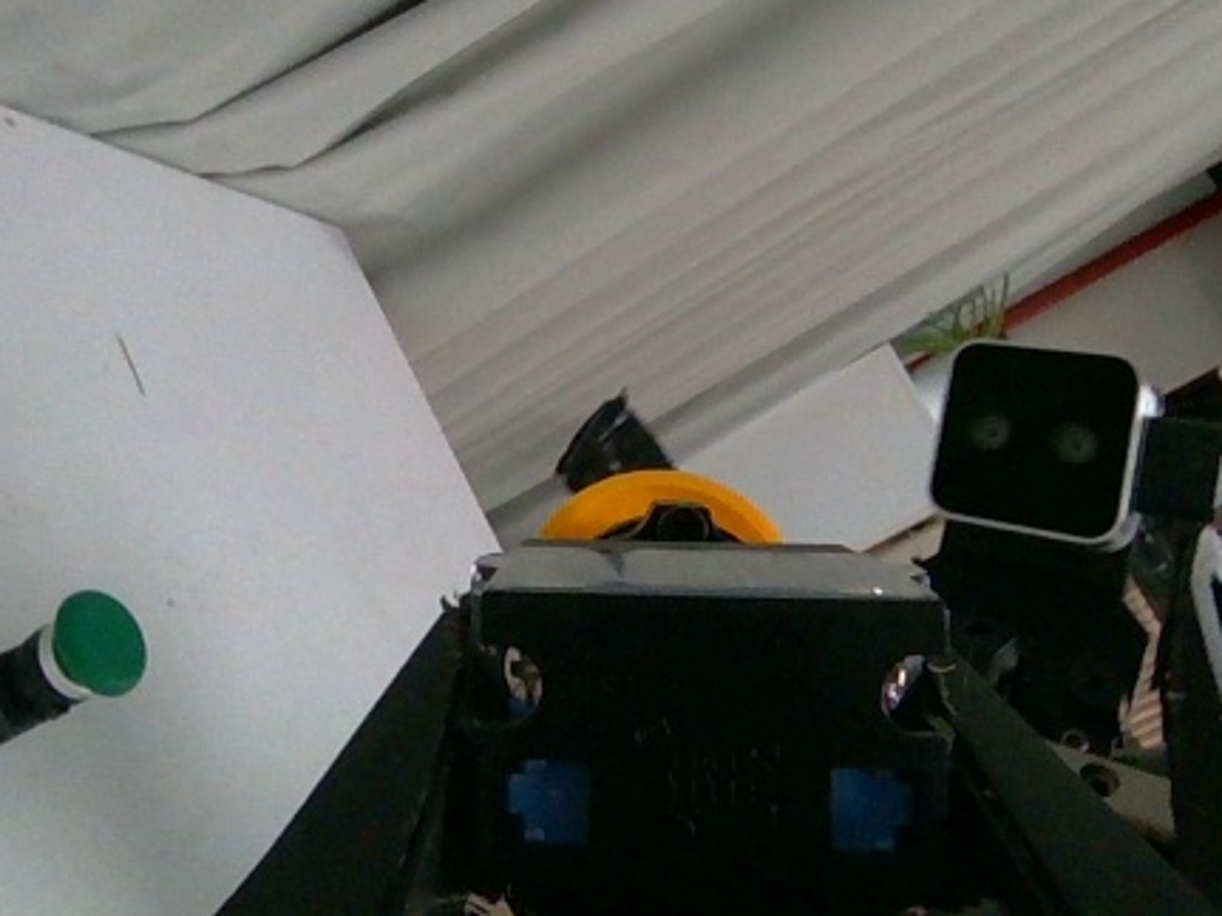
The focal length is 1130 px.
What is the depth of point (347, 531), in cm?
73.3
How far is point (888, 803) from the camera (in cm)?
7.8
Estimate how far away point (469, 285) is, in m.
1.004
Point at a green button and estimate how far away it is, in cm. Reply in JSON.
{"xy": [97, 642], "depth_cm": 38.1}
